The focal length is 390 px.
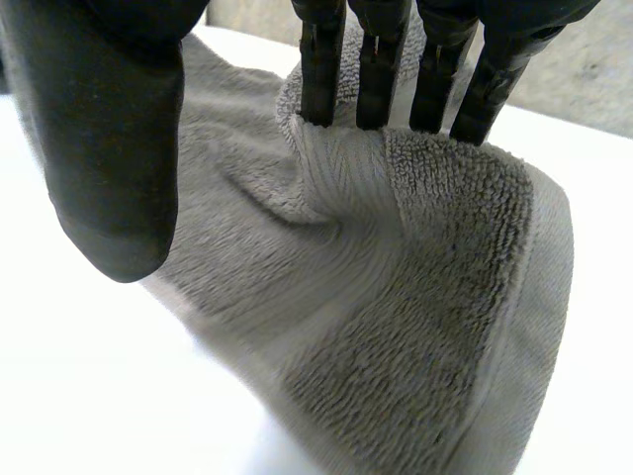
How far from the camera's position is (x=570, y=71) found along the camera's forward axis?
0.557 metres

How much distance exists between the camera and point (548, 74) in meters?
0.574

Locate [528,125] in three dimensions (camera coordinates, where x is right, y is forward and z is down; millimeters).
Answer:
(304, 546, -154)

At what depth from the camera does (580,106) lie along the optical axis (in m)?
0.566

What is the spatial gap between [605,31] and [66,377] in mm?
707

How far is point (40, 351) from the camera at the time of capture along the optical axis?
0.225 meters

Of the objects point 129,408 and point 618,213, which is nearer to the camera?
point 129,408

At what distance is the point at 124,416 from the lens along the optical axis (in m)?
0.202

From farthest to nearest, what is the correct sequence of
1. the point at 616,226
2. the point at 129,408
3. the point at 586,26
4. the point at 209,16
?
1. the point at 209,16
2. the point at 586,26
3. the point at 616,226
4. the point at 129,408

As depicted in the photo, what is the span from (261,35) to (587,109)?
634 millimetres

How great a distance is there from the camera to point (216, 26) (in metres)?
0.901

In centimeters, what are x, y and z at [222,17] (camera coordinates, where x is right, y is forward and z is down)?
(-20.9, 88.8, -49.8)

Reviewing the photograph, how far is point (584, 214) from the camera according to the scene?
1.184 feet

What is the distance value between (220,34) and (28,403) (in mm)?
814

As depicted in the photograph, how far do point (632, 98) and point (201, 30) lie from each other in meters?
0.798

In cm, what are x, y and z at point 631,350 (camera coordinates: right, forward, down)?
(20.1, 24.4, 7.4)

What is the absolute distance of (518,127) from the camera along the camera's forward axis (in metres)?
0.534

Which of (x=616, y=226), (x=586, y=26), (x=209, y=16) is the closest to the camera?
(x=616, y=226)

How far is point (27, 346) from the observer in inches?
8.92

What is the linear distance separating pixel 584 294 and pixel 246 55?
2.127 feet

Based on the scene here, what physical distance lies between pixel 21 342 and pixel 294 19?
0.761 m

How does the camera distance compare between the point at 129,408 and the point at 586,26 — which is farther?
the point at 586,26

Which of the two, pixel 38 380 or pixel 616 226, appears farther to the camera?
pixel 616 226
